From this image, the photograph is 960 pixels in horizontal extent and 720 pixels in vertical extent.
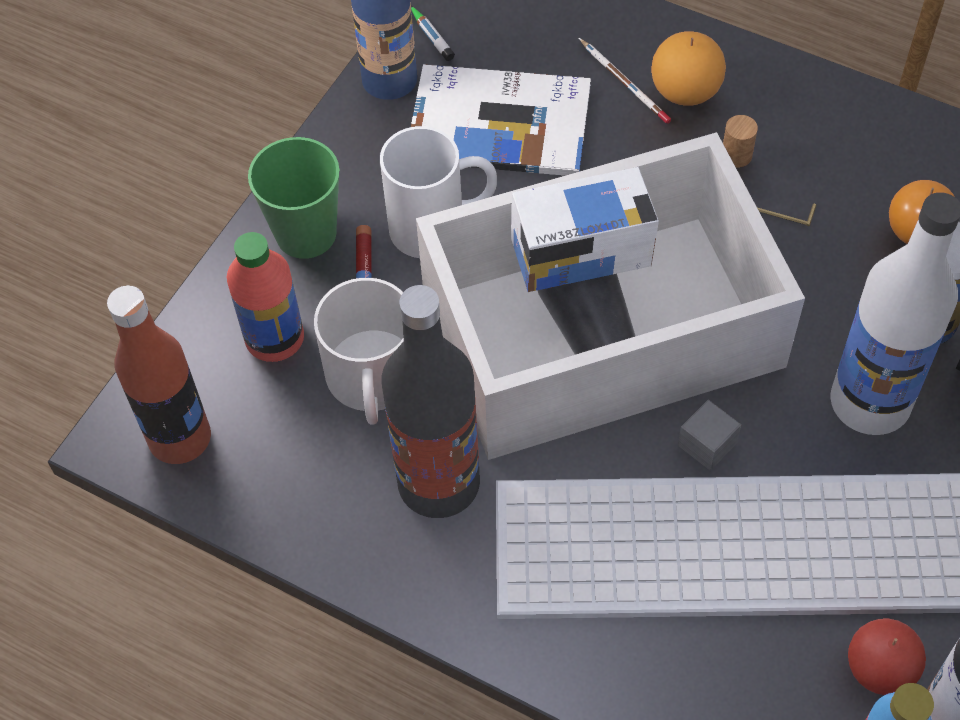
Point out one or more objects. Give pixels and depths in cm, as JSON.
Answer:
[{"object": "bottle", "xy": [899, 325], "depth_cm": 131.8}, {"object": "mug", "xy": [358, 333], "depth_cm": 154.2}]

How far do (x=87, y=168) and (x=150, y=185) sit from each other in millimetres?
108

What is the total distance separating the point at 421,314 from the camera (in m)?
1.198

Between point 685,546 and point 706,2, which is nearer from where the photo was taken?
point 685,546

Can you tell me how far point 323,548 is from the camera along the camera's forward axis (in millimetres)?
1430

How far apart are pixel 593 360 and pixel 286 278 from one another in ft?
0.962

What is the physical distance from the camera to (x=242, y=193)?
2429 mm

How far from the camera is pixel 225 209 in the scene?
7.921 feet

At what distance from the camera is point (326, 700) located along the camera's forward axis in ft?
6.596

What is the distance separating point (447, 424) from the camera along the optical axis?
4.260ft

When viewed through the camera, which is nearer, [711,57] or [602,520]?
[602,520]

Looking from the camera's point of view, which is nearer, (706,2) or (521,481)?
(521,481)

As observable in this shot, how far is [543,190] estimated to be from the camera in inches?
56.55

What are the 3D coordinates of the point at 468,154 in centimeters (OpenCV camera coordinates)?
(-1.2, -21.2, 164.3)

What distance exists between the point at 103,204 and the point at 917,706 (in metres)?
1.610

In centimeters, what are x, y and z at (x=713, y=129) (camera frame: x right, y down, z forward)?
(24.5, -24.2, 166.6)

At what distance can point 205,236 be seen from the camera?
2.389 metres

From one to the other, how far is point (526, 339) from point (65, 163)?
1195mm
